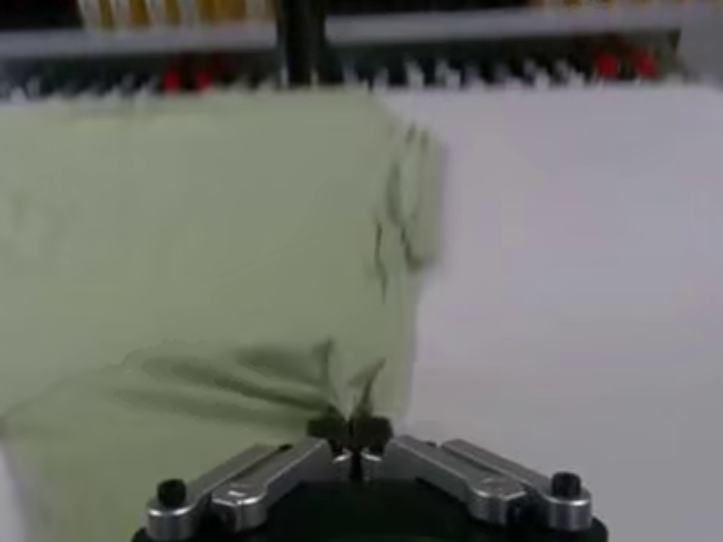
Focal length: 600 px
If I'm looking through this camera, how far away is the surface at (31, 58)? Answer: 154.9 centimeters
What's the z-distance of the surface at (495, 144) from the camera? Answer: 53.5 centimeters
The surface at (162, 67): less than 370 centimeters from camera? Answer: yes
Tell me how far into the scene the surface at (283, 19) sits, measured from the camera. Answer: 120.8 centimeters
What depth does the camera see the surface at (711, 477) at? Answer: 25.2 centimeters
